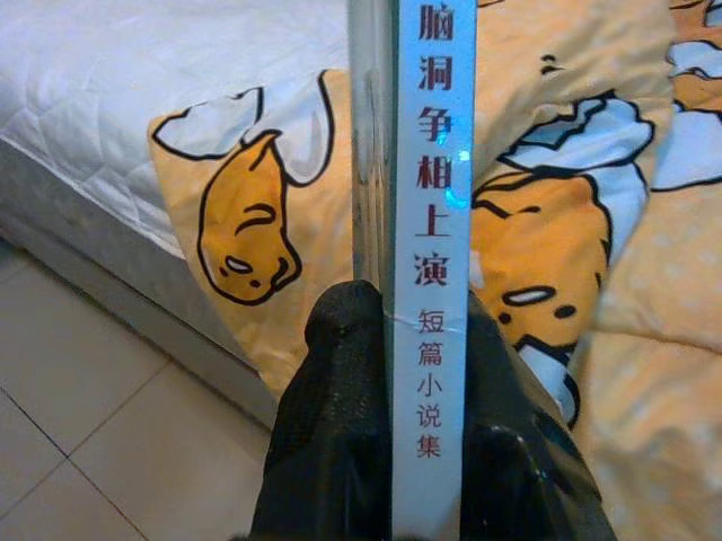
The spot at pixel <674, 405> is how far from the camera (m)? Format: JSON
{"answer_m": 0.253}

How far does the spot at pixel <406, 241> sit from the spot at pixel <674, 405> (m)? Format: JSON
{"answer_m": 0.266}

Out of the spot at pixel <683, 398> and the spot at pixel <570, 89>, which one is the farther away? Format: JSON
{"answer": "spot at pixel <570, 89>"}

